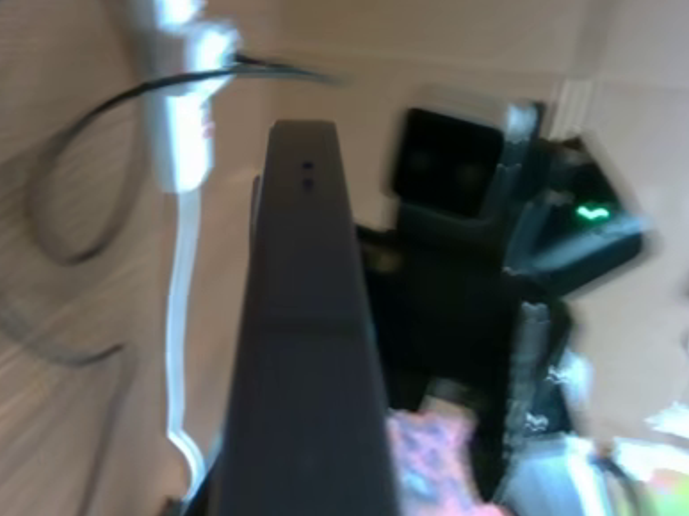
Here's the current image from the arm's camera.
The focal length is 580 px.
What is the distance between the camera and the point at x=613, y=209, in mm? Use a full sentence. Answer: The distance between the camera and the point at x=613, y=209 comes out to 294 mm.
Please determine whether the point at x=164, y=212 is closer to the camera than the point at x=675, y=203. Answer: Yes.
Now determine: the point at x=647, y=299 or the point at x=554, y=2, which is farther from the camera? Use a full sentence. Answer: Between the point at x=554, y=2 and the point at x=647, y=299, the one that lies farther from the camera is the point at x=647, y=299.
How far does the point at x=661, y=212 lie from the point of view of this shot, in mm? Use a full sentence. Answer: The estimated depth of the point at x=661, y=212 from the camera is 977 mm.
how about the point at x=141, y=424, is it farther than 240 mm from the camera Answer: Yes.
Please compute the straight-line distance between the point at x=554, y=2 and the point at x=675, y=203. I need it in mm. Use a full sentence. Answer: The vector from the point at x=554, y=2 to the point at x=675, y=203 has a length of 366 mm.
